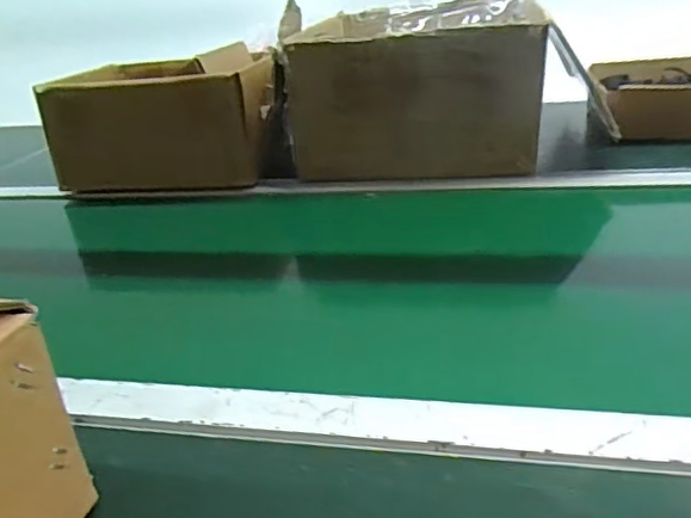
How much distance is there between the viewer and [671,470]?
36.7 centimetres

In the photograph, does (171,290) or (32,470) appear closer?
(32,470)

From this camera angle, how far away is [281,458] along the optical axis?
40.7 centimetres

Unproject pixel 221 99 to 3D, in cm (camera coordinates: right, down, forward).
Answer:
(-14.9, -19.1, 80.7)

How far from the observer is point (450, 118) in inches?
31.18

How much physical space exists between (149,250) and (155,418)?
0.58 meters

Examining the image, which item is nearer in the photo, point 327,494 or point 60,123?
point 327,494

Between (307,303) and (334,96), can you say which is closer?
(334,96)

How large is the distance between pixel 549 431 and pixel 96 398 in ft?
0.97

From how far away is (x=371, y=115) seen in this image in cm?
81.3

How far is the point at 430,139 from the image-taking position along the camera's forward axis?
2.653 ft

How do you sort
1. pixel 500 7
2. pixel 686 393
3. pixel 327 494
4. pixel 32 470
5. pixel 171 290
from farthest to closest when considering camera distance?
pixel 500 7 → pixel 171 290 → pixel 686 393 → pixel 327 494 → pixel 32 470

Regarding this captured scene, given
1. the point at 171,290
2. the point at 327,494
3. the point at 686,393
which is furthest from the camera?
the point at 171,290

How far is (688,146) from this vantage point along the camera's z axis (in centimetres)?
90.7

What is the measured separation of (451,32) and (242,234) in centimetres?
40.5

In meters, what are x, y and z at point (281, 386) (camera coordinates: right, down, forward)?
(-0.090, 0.177, 0.938)

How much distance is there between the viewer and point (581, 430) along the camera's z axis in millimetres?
394

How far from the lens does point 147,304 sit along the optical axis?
0.98 metres

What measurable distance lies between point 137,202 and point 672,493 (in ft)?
2.57

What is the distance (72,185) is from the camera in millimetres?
913

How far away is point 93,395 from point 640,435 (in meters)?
0.35

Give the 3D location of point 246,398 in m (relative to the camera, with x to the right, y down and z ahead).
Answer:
(-0.068, 0.095, 0.461)

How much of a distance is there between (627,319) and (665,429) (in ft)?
1.63
